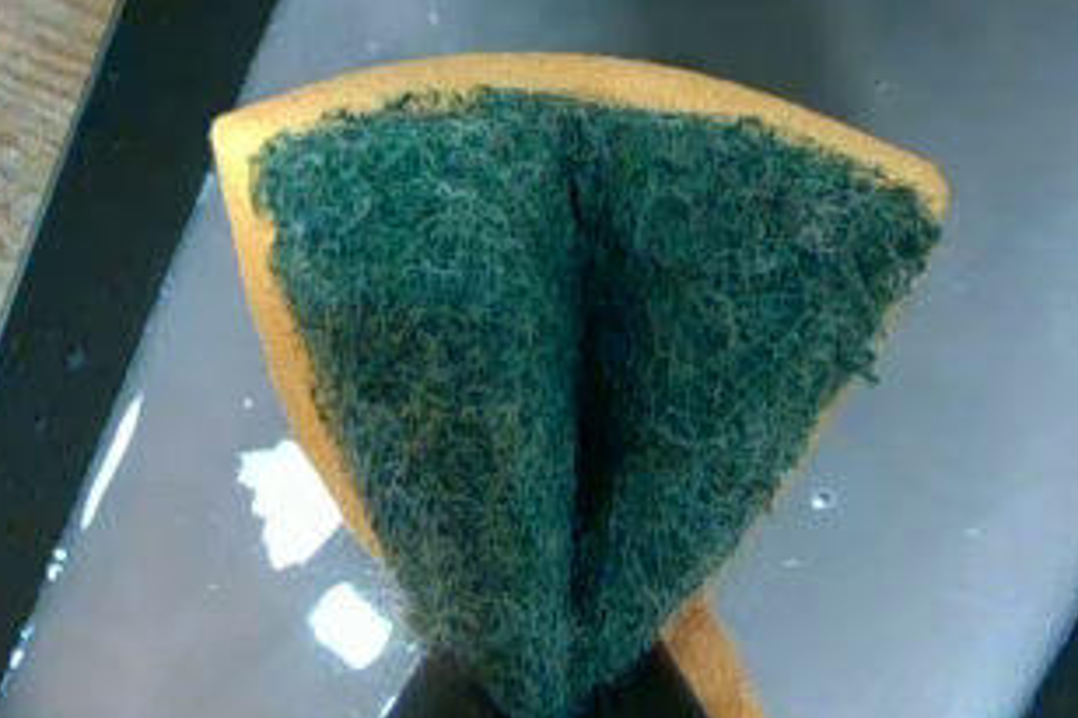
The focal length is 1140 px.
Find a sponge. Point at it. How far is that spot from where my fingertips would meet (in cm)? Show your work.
Where the fingertips would meet: at (535, 667), depth ≈ 9.5 cm
Sponge: at (582, 257), depth ≈ 8.2 cm
Forward = object depth - fingertip depth = 8.2 - 9.5 = -1.3 cm
Right of the fingertips ≈ 0.4 cm
Down from the fingertips ≈ -3.4 cm
Total distance = √(forward² + right² + down²) = √((-1.3)² + 0.4² + (-3.4)²) = 3.7 cm
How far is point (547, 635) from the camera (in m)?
0.074
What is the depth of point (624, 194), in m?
0.082
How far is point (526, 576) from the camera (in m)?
0.074
